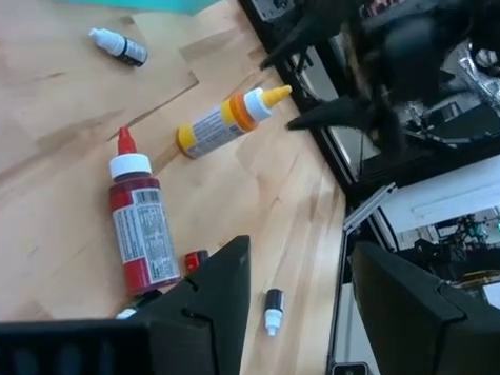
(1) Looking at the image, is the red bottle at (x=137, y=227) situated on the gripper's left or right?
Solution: left
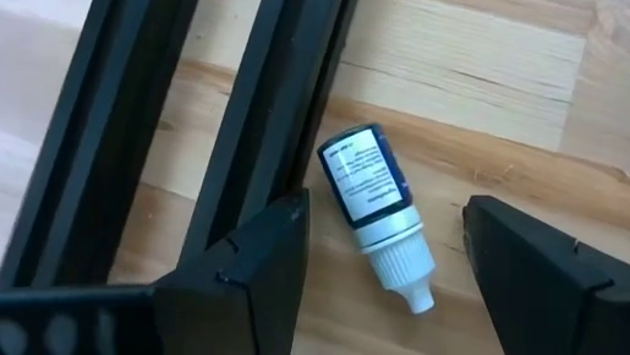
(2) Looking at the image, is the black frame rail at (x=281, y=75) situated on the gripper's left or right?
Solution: left
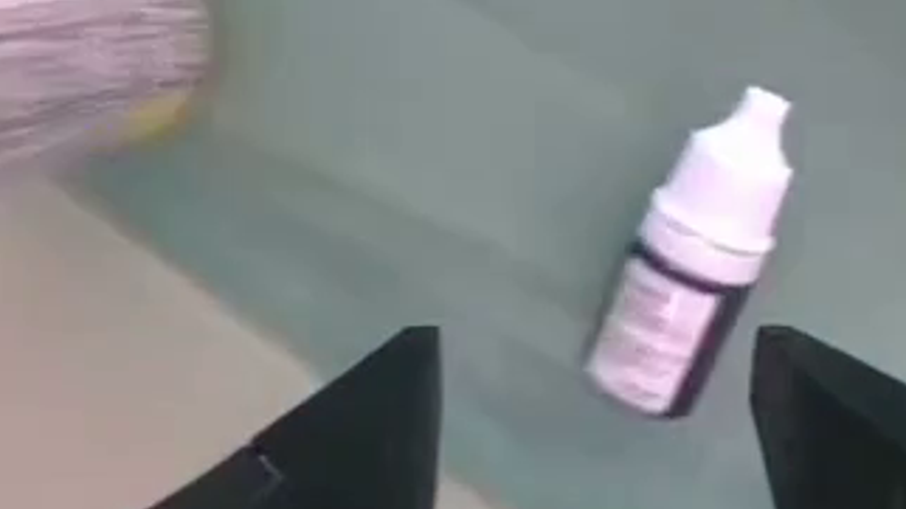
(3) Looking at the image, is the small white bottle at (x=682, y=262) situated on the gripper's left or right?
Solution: right
